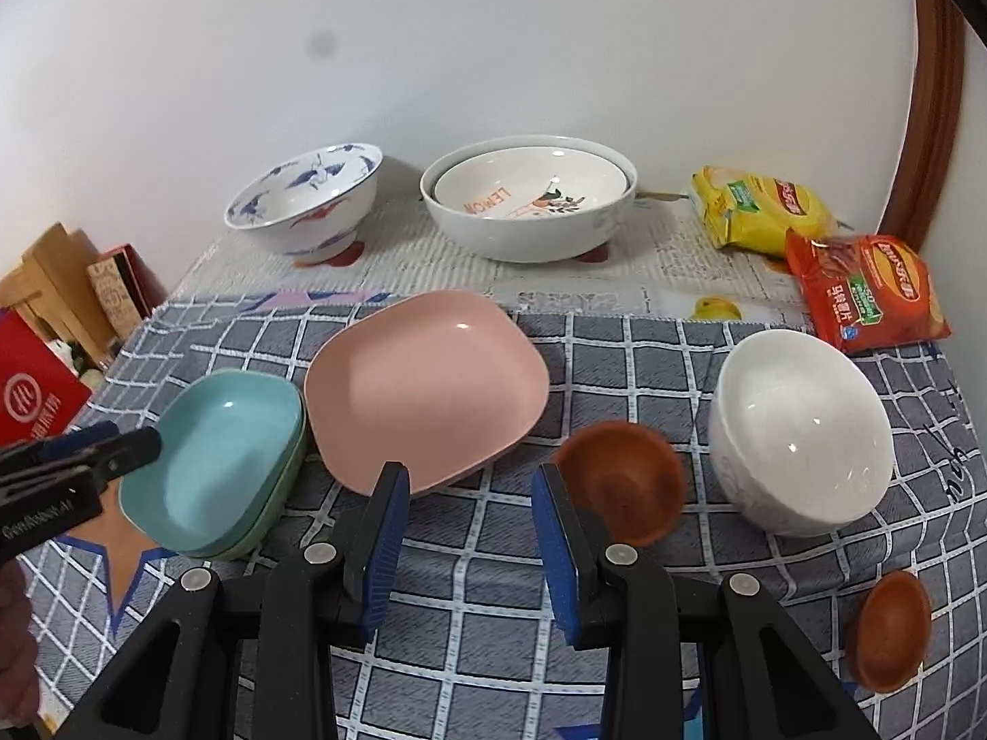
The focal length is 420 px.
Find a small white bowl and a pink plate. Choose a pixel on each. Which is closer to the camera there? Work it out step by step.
Small white bowl: pixel (324, 182), depth: about 45.2 cm
Pink plate: pixel (433, 385), depth: about 27.4 cm
Depths: 27.4 < 45.2
Closer: pink plate
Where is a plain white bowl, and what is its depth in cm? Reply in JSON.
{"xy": [800, 440], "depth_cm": 19.1}
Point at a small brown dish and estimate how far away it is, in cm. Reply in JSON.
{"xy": [619, 471], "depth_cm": 21.0}
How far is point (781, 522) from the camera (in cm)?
14.7
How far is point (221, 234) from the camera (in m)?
0.554
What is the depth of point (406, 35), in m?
0.338
